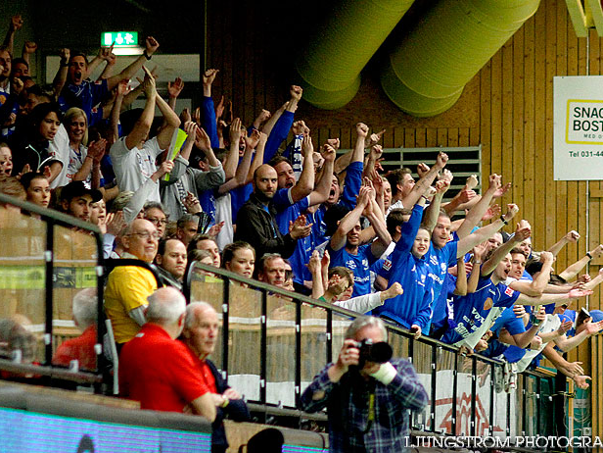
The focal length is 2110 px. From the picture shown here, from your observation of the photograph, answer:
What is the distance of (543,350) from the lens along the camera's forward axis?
25.5 metres

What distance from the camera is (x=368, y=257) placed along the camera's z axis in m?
18.3

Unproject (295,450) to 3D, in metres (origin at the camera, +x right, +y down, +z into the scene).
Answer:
(-0.03, 1.18, 11.18)

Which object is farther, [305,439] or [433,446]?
[433,446]

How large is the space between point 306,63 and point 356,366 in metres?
17.8

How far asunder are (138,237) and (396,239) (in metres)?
7.51

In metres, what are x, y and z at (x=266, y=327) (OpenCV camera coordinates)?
(-0.20, 0.58, 12.16)

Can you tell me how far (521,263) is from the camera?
21.8 meters

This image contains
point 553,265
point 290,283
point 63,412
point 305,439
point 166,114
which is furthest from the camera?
point 553,265

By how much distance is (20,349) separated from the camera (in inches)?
336

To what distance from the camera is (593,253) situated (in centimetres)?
2689

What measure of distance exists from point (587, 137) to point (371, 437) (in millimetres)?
20092

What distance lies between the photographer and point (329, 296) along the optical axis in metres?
15.5

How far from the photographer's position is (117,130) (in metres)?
18.0

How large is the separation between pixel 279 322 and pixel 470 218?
303 inches

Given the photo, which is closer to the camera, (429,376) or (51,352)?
(51,352)

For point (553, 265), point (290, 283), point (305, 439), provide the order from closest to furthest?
point (305, 439), point (290, 283), point (553, 265)

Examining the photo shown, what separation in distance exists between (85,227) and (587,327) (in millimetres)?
16873

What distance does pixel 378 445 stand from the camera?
8.98m

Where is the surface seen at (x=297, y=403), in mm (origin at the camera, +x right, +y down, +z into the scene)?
(-27, 1089, 13039)

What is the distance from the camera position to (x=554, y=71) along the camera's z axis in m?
28.9

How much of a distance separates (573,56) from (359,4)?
6.76 meters

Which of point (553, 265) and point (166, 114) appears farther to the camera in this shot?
point (553, 265)
